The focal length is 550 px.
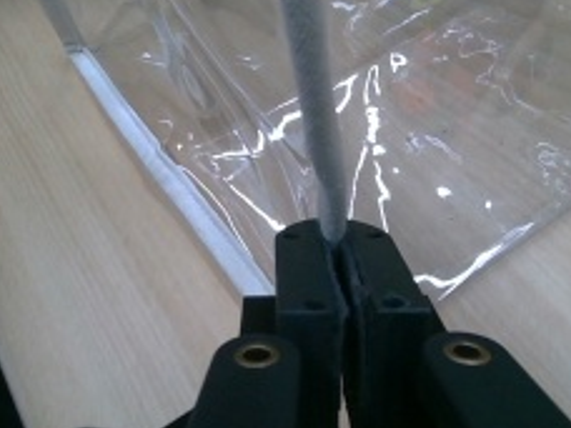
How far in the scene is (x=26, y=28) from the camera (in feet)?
0.933

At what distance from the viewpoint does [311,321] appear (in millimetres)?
75

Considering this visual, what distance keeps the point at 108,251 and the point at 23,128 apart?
8.5 cm

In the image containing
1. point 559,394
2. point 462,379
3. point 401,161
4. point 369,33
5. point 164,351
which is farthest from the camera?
point 369,33

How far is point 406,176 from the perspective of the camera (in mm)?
207

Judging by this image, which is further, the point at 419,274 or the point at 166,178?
the point at 166,178

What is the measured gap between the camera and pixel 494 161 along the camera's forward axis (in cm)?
20.6

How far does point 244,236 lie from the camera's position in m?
0.202

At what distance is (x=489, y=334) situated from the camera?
172 millimetres

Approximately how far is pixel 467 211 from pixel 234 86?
114mm

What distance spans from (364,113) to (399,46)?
1.65 inches

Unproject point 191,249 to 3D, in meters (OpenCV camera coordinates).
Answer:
(-0.035, 0.013, 0.201)

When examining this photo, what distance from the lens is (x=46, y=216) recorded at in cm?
21.7

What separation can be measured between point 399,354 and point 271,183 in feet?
0.469

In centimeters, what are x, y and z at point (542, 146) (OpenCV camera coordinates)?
(9.7, -2.6, 20.6)

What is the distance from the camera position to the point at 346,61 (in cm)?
24.1

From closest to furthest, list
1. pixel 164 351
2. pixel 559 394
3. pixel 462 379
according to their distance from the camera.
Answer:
pixel 462 379, pixel 559 394, pixel 164 351

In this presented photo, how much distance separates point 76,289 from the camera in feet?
0.650

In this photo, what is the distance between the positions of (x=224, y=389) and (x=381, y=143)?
16.7 cm

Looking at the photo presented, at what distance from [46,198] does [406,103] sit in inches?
6.02

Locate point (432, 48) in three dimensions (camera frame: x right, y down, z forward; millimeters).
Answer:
(64, -72, 240)

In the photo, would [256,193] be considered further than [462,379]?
Yes

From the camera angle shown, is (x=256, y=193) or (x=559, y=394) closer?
(x=559, y=394)
